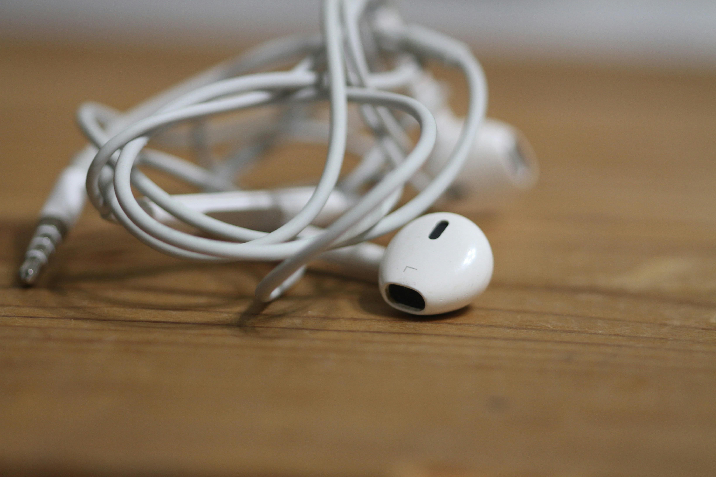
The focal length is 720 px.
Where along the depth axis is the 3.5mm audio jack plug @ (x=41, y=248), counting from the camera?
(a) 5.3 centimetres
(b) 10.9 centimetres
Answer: b
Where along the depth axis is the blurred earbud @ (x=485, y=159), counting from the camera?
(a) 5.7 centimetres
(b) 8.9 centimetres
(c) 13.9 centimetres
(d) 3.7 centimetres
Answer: c
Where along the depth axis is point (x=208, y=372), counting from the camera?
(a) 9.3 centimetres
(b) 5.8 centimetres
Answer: a
